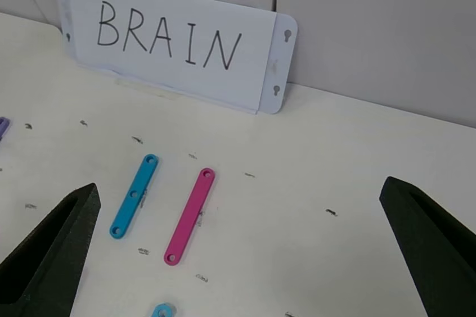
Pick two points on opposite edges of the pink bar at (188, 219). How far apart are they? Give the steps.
Actual size: about 12.9 cm
Edges: (169, 265), (210, 168)
Size in the image = sqrt((210 - 169)^2 + (265 - 168)^2) = 105 px
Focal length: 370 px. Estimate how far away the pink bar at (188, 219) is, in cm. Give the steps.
Depth = focal length * actual size / size in the image = 370 * 12.9 / 105 = 45.5 cm
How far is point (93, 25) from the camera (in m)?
0.516
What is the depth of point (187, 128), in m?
0.494
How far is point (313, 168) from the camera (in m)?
0.448
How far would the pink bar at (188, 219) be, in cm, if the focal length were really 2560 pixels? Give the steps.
Depth = focal length * actual size / size in the image = 2560 * 12.9 / 105 = 314.5 cm
